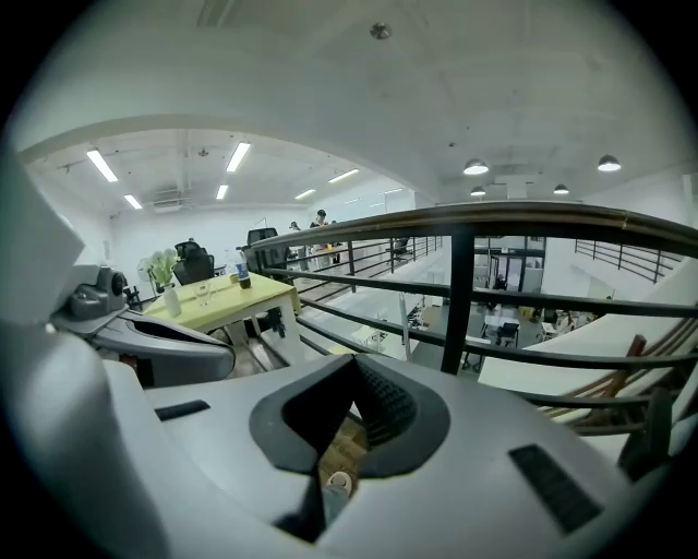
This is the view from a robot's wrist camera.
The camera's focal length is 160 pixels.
### How far does the spot at (275,331) lie from the point of view of this shot? Don't use digits.
One hundred fifty-nine centimetres

### From where the camera stands, is the spot at (489,363) or the spot at (353,134) closer?
The spot at (489,363)

### How far off is the spot at (242,340) from whoever took this picture? Don't use digits.
One hundred sixty centimetres

### Is the spot at (236,167) nearer to the camera than the spot at (496,264), or the other way round?
The spot at (236,167)

### Does the spot at (416,316) lie beyond 340 centimetres of the camera?
Yes

### How far does the spot at (496,264) sit from the spot at (416,316)? Don't use digits.
Three hundred seventy-nine centimetres

